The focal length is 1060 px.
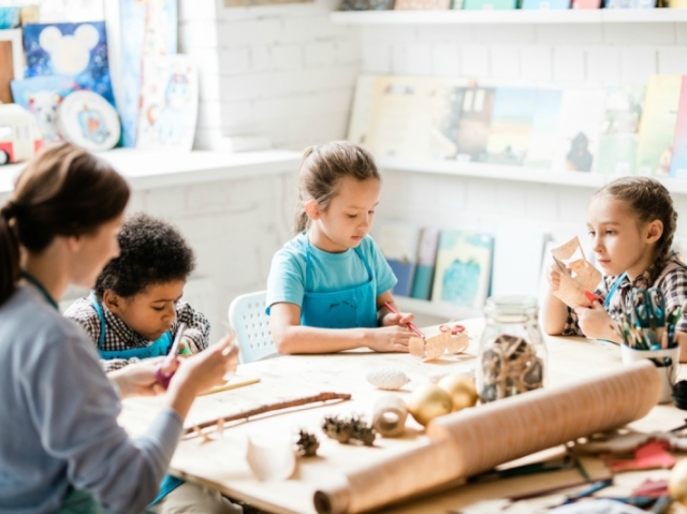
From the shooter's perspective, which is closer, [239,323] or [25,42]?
[239,323]

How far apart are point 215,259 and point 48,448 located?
2486 mm

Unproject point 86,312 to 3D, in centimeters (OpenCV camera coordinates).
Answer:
(-55, 12, 227)

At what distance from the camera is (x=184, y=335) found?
7.86 ft

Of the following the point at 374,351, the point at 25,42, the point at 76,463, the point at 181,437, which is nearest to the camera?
the point at 76,463

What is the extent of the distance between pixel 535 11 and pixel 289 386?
205 cm

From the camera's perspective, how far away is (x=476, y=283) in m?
4.12

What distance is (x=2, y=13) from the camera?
3945mm

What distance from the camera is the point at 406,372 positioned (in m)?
2.21

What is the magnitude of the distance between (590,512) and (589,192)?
2.52 metres

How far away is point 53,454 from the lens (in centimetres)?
152

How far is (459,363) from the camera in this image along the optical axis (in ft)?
7.48

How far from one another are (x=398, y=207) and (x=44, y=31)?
1.59m

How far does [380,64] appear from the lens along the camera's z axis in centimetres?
447

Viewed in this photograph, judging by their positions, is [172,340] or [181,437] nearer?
[181,437]

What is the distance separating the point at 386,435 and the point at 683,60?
7.22 feet

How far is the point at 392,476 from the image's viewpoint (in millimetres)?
1481

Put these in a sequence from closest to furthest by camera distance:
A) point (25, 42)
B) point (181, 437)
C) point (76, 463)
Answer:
point (76, 463)
point (181, 437)
point (25, 42)

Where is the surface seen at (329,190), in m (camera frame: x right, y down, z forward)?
(-0.04, -0.17, 2.65)

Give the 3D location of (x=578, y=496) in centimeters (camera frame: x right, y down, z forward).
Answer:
(34, 35, 155)

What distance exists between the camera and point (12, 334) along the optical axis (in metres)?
1.52

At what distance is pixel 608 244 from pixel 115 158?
86.2 inches

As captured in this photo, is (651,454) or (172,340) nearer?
(651,454)
